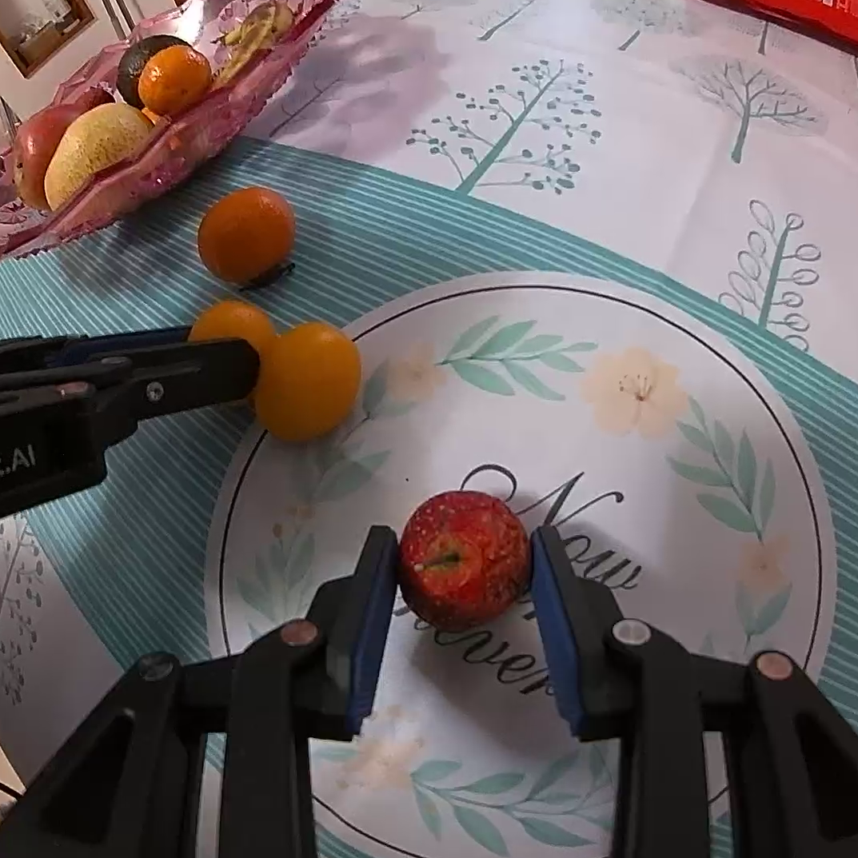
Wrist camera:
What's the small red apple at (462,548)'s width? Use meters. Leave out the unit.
0.030
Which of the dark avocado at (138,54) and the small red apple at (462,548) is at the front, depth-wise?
small red apple
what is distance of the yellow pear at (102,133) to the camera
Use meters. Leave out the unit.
0.150
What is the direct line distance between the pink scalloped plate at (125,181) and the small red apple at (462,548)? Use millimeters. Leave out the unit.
177
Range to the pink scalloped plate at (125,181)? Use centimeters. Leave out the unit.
13.8
